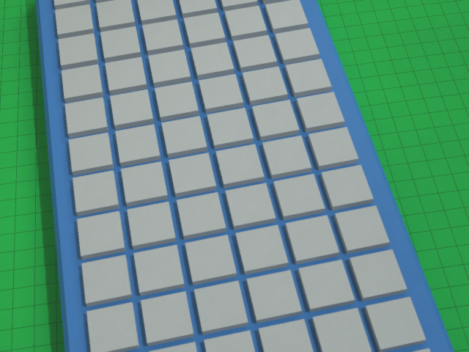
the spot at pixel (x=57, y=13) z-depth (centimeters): 33.6
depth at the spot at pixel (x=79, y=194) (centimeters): 28.1
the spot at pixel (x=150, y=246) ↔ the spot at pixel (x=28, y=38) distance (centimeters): 14.0
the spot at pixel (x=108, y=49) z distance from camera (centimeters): 32.3
